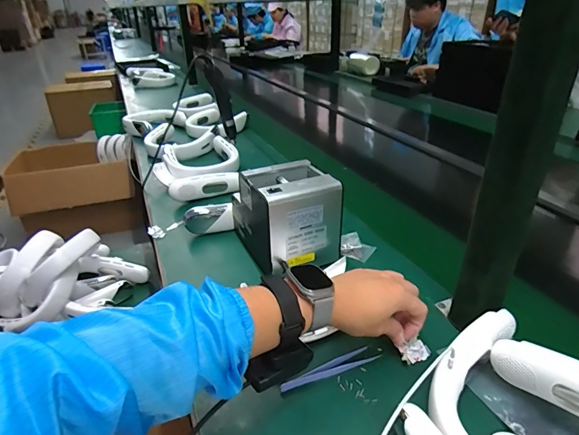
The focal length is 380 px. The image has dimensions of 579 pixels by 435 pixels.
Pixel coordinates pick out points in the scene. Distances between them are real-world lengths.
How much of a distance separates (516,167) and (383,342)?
255mm

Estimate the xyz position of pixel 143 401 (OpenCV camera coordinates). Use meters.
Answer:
(-0.103, 0.130, 0.268)

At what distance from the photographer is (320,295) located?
0.375 m

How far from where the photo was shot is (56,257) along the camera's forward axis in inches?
32.22

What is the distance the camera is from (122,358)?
26.1 cm

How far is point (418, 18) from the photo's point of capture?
2.390 m

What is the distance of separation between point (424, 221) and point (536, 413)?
0.468 metres

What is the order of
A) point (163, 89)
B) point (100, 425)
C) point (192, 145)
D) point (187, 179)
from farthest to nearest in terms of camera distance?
point (163, 89) → point (192, 145) → point (187, 179) → point (100, 425)

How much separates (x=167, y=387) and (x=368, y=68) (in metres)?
2.463

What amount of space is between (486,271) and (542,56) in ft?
0.778

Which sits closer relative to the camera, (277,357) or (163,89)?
(277,357)

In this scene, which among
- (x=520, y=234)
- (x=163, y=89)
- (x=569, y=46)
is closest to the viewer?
(x=569, y=46)

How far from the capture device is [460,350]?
42.0 cm

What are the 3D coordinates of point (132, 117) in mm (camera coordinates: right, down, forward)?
(-584, -372, 1419)

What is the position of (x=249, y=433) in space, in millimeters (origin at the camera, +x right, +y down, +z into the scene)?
(-42, 224, 397)

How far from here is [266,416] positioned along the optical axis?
411 mm

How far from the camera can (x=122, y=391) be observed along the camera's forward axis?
0.245m

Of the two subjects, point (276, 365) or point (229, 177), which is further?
point (229, 177)

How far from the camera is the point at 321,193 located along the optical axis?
22.41 inches

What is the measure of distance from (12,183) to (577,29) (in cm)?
227.1

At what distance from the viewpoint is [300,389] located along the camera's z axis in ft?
1.428

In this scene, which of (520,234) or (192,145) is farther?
(192,145)

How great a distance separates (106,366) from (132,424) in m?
0.062
